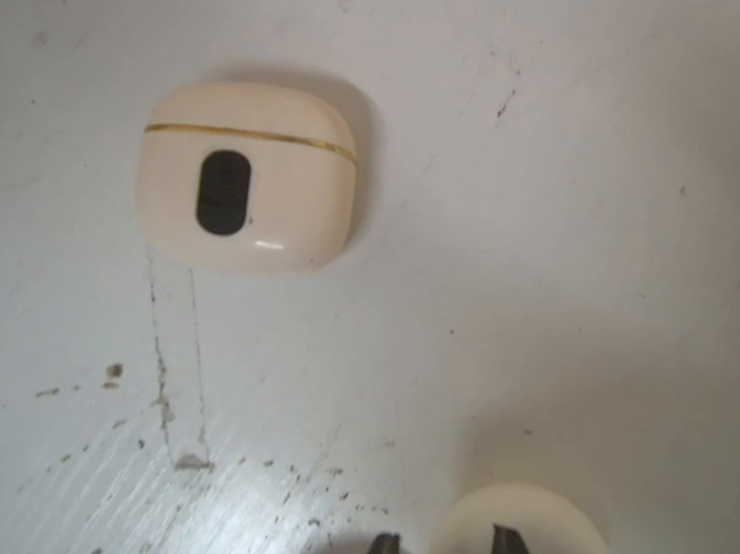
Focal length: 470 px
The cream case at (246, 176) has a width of 2.1 inches.
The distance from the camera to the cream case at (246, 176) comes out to 4.5 inches.
